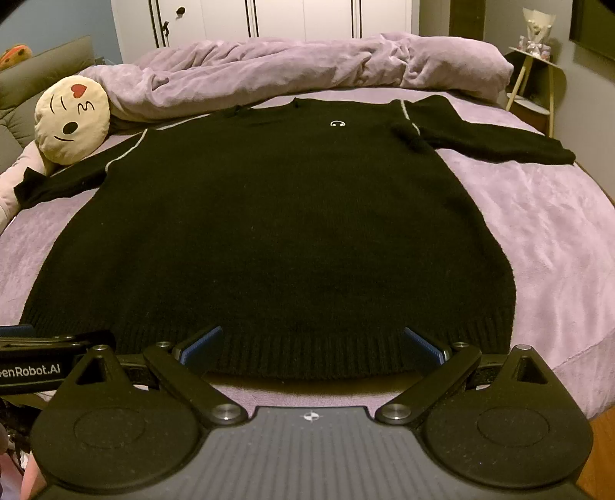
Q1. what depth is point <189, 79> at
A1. ~25.0 inches.

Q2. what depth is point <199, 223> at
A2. ~12.1 inches.

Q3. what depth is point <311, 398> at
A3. ~7.7 inches.

